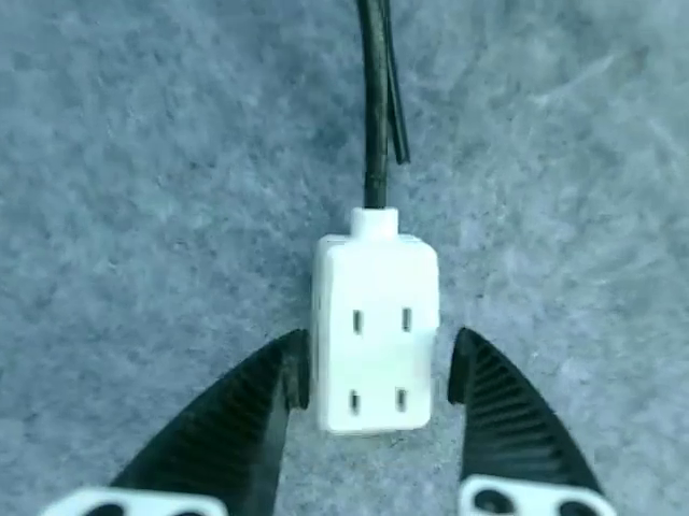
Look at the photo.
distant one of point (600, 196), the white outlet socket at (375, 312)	Point (600, 196).
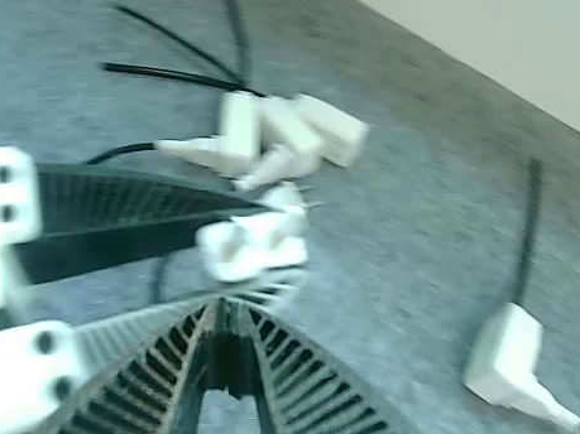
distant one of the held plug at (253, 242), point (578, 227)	Point (578, 227).
